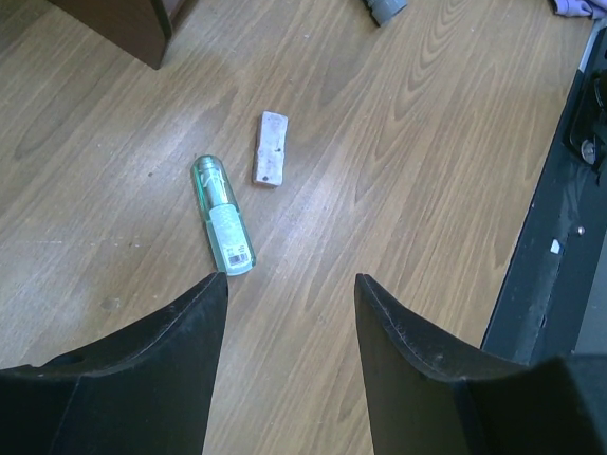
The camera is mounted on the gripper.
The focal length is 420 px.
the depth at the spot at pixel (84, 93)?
about 0.270 metres
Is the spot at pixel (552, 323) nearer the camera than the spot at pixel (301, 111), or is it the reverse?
the spot at pixel (301, 111)
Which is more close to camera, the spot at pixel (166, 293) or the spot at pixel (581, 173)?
the spot at pixel (166, 293)
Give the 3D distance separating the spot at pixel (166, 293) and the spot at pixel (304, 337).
about 0.108 metres
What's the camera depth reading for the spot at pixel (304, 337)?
about 0.317 metres
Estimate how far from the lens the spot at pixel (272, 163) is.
about 0.308 metres
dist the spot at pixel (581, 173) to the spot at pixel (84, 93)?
about 0.521 metres
